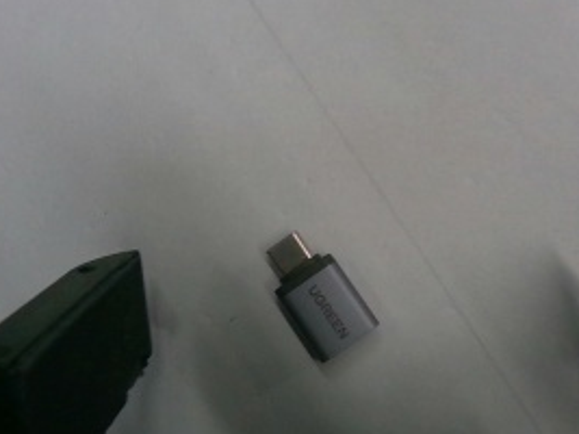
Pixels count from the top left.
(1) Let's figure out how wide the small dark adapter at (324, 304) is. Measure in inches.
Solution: 0.6 inches
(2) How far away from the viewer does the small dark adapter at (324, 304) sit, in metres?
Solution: 0.098 metres
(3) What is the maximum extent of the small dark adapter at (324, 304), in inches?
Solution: 1.0 inches
